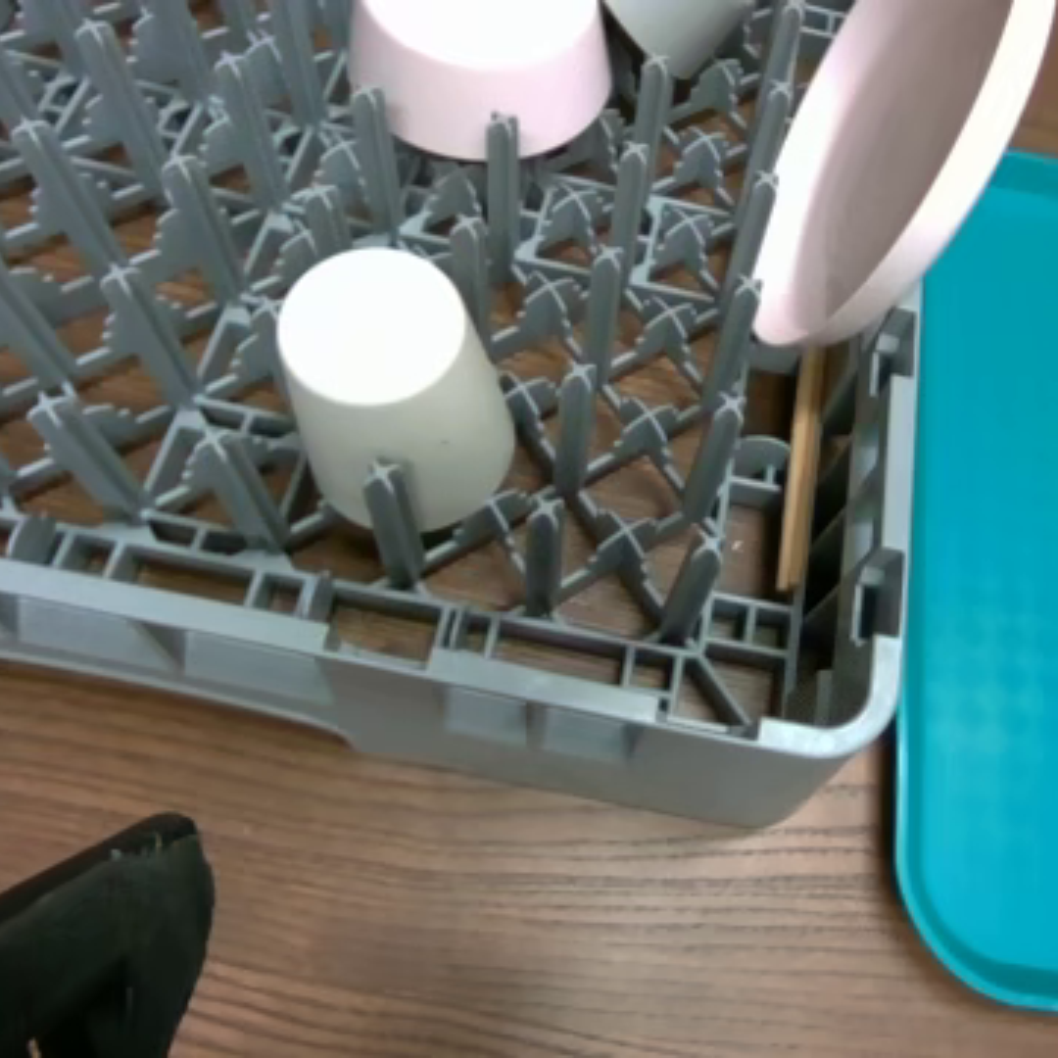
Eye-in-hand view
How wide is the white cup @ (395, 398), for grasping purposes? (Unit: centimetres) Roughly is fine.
approx. 6 cm
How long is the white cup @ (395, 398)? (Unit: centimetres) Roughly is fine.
approx. 10 cm
